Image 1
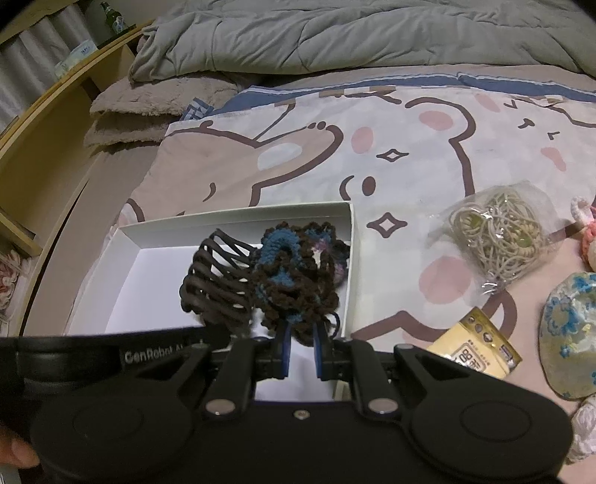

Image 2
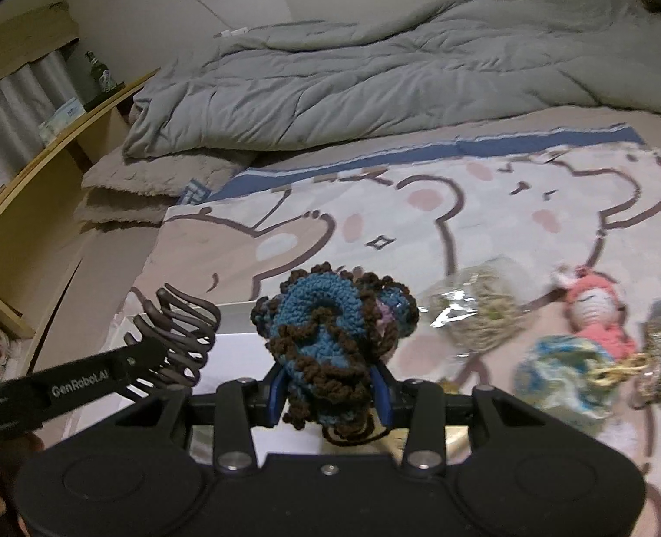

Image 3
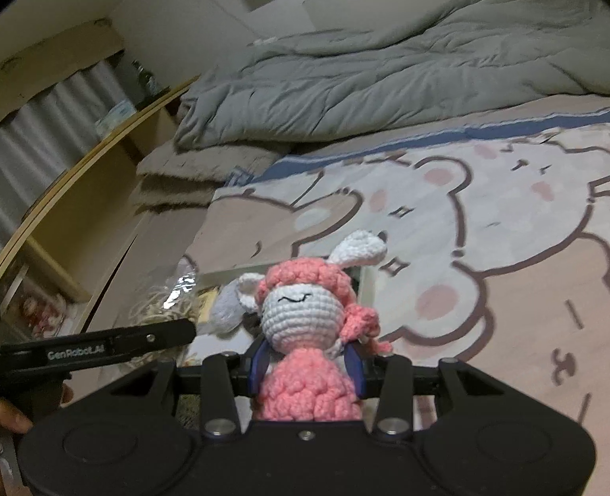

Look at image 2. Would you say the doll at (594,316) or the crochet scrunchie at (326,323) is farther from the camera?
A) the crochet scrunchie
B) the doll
B
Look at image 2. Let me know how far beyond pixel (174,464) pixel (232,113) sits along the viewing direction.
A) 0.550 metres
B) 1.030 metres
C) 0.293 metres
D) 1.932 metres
A
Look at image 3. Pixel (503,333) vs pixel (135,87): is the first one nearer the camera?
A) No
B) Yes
B
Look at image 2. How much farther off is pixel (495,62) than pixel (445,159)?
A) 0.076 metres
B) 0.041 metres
A
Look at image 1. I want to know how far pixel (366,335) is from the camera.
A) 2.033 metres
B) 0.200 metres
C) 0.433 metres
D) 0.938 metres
B
